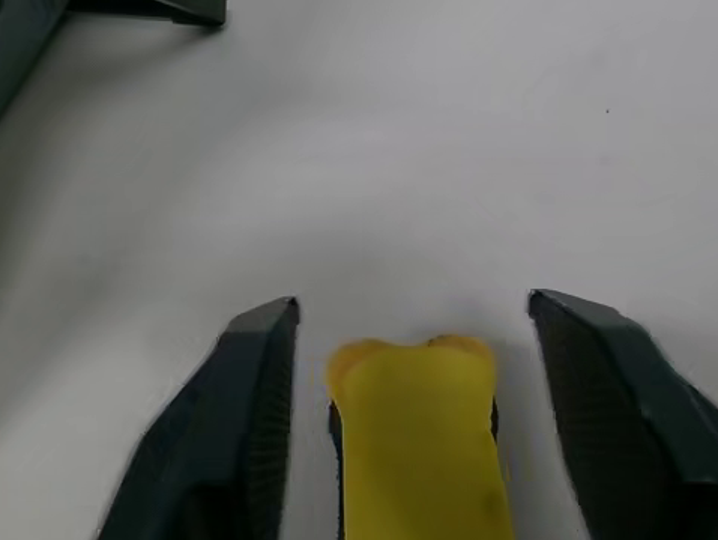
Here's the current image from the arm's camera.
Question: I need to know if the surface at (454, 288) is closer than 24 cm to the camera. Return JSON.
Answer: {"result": true}

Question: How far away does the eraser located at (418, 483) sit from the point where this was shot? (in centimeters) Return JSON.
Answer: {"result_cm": 10.3}

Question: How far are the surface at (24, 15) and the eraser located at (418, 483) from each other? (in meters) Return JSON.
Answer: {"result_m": 0.191}

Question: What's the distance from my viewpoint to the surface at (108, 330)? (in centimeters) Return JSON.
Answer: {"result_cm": 14.7}

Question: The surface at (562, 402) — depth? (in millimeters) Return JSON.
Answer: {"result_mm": 99}

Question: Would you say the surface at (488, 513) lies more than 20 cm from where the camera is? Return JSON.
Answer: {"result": false}

